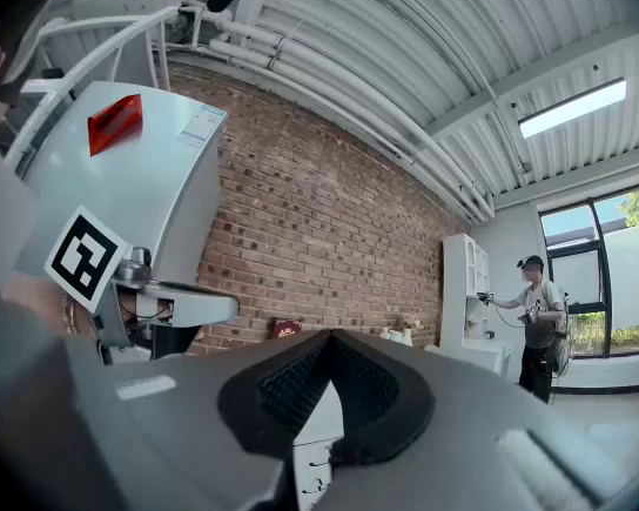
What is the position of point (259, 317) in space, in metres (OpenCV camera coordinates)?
(-0.322, 0.332, 0.907)

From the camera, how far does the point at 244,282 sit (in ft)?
2.954

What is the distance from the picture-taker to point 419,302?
1497mm

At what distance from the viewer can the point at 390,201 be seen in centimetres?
148.4

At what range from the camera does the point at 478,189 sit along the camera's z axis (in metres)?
1.998

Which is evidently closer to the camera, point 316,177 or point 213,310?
point 213,310

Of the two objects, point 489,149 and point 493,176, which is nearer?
point 489,149

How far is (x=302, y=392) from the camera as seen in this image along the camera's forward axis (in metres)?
0.084

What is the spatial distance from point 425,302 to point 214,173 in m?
1.878

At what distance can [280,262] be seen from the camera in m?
0.996

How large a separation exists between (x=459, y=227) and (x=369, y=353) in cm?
298.1

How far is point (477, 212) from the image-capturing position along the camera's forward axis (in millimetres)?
1951

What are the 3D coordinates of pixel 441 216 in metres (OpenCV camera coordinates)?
(1.541, -0.476, 1.919)

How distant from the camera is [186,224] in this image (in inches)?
17.47

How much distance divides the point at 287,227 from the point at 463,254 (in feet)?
5.670

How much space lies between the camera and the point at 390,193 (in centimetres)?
150.5

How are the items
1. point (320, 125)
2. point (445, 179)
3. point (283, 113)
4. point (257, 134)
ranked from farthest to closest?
point (445, 179) → point (320, 125) → point (283, 113) → point (257, 134)

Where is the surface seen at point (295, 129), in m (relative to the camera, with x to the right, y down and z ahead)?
(-0.195, -0.932, 1.138)

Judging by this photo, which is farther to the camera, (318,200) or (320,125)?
(320,125)

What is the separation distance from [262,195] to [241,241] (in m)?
0.298

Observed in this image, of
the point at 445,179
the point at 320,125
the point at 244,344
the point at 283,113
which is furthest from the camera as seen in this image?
the point at 445,179

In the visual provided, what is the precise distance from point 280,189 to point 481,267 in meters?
2.412

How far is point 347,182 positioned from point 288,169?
46.6 cm
